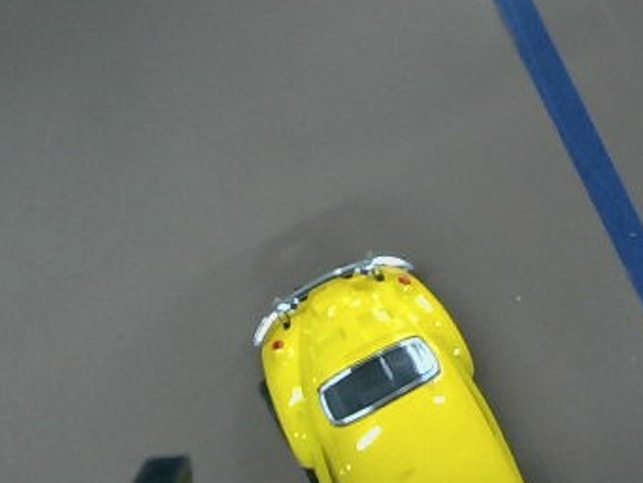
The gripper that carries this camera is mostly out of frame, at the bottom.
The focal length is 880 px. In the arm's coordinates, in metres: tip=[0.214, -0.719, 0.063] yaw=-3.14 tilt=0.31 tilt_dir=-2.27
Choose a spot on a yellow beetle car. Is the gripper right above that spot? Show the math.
Yellow beetle car: at (374, 397)
Going straight down, the gripper lands at: (422, 446)
Gap right in the picture ≈ -0.009 m
Gap up in the picture ≈ 0.010 m
Picture right, in the arm's axes = (cos(yaw), sin(yaw)) = (cos(-3.14), sin(-3.14)) = (-1.000, -0.002)
Picture up, in the arm's axes = (-sin(yaw), cos(yaw)) = (0.002, -1.000)
Move = gap right × picture right + gap up × picture up = -0.009 × (-1.000, -0.002) + 0.010 × (0.002, -1.000) = (0.009, -0.010) m
New position = tip + move = (0.214, -0.719) + (0.009, -0.010) = (0.223, -0.729) m
Length of the move = √(0.009² + (-0.010)²) = 0.013 m
Lined up (within 0.02 m)? 0.013 < 0.02, so yes
